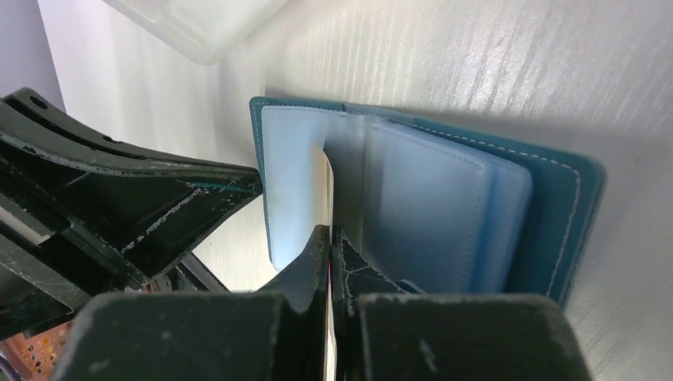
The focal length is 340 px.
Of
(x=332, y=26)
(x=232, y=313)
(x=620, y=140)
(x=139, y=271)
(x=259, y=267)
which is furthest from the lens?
(x=259, y=267)

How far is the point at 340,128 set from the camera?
148 mm

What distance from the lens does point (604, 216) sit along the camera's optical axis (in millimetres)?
94

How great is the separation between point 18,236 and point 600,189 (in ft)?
0.674

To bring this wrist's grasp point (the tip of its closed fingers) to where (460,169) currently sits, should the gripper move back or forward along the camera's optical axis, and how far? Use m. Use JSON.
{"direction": "back", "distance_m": 0.038}

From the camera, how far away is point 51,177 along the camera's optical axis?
147mm

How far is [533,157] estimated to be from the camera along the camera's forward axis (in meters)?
0.100

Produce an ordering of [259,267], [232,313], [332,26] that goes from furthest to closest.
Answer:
[259,267] → [332,26] → [232,313]

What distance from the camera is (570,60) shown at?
0.297 ft

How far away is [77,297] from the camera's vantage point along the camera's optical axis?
15.3 centimetres

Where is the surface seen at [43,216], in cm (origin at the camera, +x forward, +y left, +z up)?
(13.9, 12.0, -1.0)

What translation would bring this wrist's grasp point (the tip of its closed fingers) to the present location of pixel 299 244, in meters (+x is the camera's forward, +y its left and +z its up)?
(0.036, 0.017, -0.011)

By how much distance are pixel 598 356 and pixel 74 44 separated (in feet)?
1.784

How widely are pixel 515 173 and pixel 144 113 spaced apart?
1.048ft

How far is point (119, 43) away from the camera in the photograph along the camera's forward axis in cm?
30.7

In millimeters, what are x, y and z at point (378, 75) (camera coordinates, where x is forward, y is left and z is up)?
(133, -17, 45)

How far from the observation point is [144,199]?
0.560 ft

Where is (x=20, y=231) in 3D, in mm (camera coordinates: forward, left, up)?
(137, 127, -16)

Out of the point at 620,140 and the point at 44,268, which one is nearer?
the point at 620,140

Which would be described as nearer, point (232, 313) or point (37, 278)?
point (232, 313)

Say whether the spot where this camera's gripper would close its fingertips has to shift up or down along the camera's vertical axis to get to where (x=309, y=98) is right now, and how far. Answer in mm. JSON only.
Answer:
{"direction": "up", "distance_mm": 61}

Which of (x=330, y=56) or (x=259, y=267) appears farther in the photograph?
(x=259, y=267)

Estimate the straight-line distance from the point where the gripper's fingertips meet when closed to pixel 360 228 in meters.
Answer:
0.015

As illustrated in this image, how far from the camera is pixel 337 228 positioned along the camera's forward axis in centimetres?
13.7

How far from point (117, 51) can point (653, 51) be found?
378 millimetres

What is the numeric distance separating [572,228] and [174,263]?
17.8 cm

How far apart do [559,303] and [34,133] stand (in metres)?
0.207
